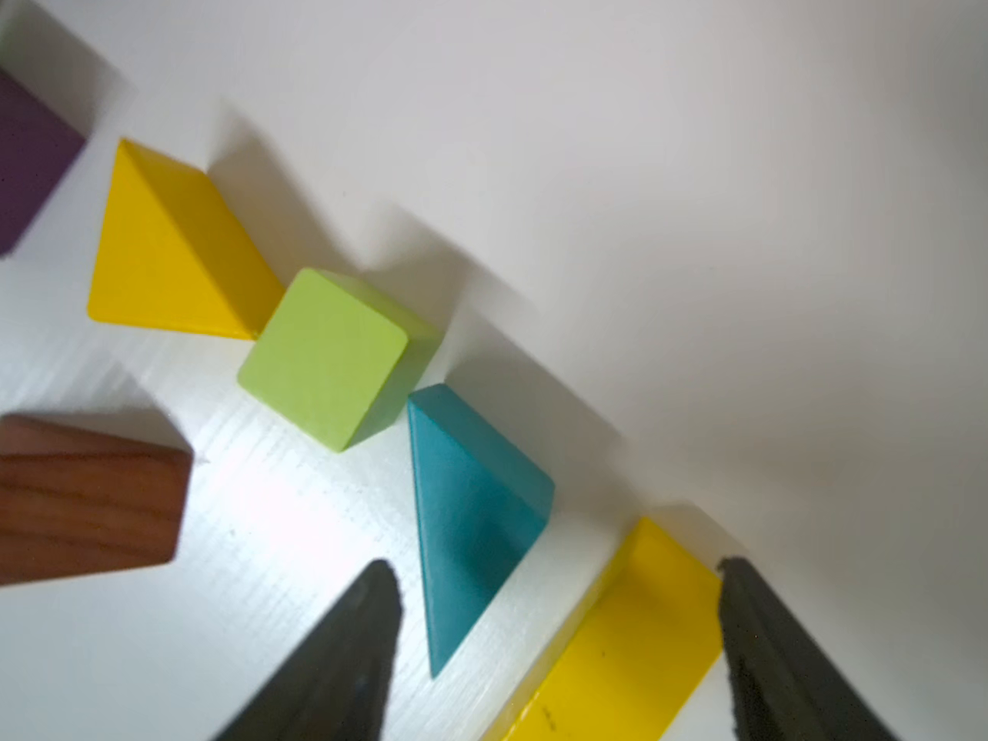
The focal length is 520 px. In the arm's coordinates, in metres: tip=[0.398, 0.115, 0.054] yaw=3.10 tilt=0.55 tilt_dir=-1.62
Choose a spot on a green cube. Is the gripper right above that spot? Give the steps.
Green cube: at (342, 351)
Spot straight below the gripper: (554, 510)
Gap right in the picture ≈ -0.049 m
Gap up in the picture ≈ 0.041 m
Picture right, in the arm's axes = (cos(yaw), sin(yaw)) = (cos(3.10), sin(3.10)) = (-0.999, 0.042)
Picture up, in the arm's axes = (-sin(yaw), cos(yaw)) = (-0.042, -0.999)
Move = gap right · picture right + gap up · picture up = -0.049 · (-0.999, 0.042) + 0.041 · (-0.042, -0.999) = (0.047, -0.043) m
Goal = tip + move = (0.398, 0.115) + (0.047, -0.043) = (0.445, 0.072) m
Distance to move = √(0.047² + (-0.043)²) = 0.064 m
Lined up (within 0.02 m)? 0.064 ≥ 0.02, so no
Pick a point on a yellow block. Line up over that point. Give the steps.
Yellow block: at (183, 274)
Spot straight below the gripper: (554, 510)
Gap right in the picture ≈ -0.087 m
Gap up in the picture ≈ 0.057 m
Picture right, in the arm's axes = (cos(yaw), sin(yaw)) = (cos(3.10), sin(3.10)) = (-0.999, 0.042)
Picture up, in the arm's axes = (-sin(yaw), cos(yaw)) = (-0.042, -0.999)
Move = gap right · picture right + gap up · picture up = -0.087 · (-0.999, 0.042) + 0.057 · (-0.042, -0.999) = (0.085, -0.061) m
Goal = tip + move = (0.398, 0.115) + (0.085, -0.061) = (0.483, 0.054) m
Distance to move = √(0.085² + (-0.061)²) = 0.105 m
Lined up to begin with (within 0.02 m)? 0.105 ≥ 0.02, so no
